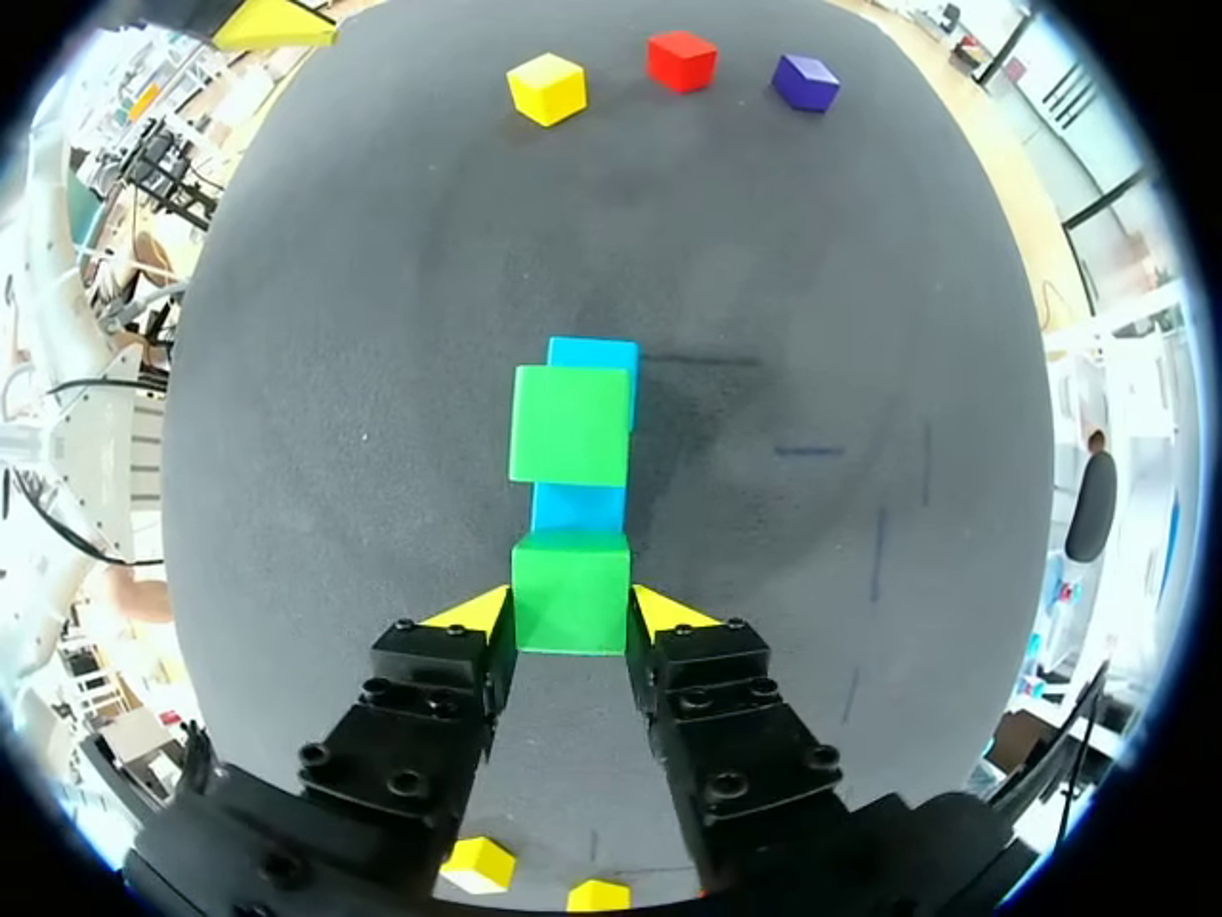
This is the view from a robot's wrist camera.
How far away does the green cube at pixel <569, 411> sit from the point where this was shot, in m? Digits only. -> 0.101
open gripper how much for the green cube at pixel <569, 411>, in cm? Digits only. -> 3.0
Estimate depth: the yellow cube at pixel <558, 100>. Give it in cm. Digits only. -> 15.4
